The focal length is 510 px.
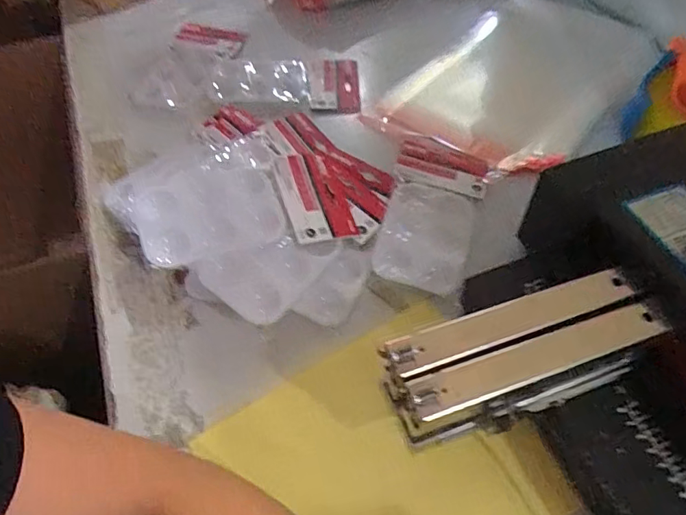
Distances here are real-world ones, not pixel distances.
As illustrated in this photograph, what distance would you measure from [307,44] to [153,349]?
0.589 meters

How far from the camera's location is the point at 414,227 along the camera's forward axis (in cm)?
50.5

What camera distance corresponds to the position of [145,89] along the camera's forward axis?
25.77 inches

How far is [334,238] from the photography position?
1.592ft

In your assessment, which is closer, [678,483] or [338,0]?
[678,483]

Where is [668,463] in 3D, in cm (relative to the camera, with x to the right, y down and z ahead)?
(21.5, 13.7, 33.6)

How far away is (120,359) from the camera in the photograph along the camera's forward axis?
45.0 cm

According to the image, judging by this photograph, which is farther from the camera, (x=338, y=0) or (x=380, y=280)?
(x=338, y=0)

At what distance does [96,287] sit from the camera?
1.594ft

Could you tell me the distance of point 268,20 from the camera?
789 mm

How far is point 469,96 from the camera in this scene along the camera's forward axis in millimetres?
696

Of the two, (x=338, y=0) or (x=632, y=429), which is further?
(x=338, y=0)

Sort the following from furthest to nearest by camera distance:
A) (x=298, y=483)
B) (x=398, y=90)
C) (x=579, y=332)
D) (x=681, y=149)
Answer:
(x=398, y=90) > (x=681, y=149) > (x=298, y=483) > (x=579, y=332)

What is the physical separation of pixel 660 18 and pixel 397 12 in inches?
14.51

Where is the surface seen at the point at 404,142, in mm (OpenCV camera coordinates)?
(72, -133, 588)

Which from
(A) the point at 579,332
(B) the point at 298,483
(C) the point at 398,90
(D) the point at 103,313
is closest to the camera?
(A) the point at 579,332

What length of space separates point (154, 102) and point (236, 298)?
0.345 metres

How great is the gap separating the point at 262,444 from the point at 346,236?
202mm

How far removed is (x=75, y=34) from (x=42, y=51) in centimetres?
9.2

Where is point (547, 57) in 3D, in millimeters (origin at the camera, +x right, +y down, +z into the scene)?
(296, -289, 735)

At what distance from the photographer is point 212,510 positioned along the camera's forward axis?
0.261 m

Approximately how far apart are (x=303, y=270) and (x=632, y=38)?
58.3 cm

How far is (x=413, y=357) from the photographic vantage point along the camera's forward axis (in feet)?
1.020
